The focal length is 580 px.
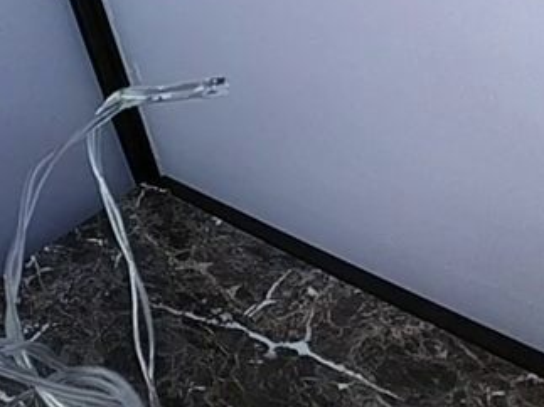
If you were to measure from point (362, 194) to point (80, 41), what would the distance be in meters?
0.414

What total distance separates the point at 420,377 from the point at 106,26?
0.541m

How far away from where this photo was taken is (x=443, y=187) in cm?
45.7

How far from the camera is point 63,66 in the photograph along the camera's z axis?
68.1cm

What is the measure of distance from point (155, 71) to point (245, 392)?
391 mm

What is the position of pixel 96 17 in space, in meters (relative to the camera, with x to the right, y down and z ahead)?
(-0.214, -0.231, 0.666)

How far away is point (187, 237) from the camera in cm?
65.7

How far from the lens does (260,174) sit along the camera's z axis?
2.078ft

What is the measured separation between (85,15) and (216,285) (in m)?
0.368

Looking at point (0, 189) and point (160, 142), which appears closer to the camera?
point (0, 189)

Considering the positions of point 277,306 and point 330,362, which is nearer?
point 330,362

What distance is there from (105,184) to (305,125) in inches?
12.61

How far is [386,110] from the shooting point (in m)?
0.456

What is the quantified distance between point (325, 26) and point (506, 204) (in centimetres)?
20.0

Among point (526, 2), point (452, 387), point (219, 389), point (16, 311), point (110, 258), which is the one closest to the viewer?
point (526, 2)

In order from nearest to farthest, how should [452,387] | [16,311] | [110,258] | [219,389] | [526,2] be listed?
[526,2] → [452,387] → [219,389] → [16,311] → [110,258]

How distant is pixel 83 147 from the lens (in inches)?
29.10

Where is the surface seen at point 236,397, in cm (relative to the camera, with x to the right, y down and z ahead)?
(-2.6, 16.5, 47.2)

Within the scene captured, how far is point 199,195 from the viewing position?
73.3 cm

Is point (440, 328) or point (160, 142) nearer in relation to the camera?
point (440, 328)

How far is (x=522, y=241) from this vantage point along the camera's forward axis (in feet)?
1.403

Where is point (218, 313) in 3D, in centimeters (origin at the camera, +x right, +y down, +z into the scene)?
(-5.0, 10.7, 55.5)

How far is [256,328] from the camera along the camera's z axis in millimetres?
530
